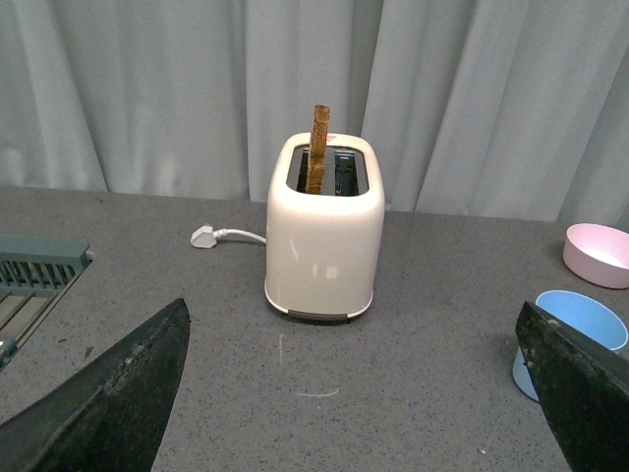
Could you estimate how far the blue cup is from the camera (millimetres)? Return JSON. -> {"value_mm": 405}
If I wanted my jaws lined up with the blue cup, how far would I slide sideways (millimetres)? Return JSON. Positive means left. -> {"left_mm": -265}
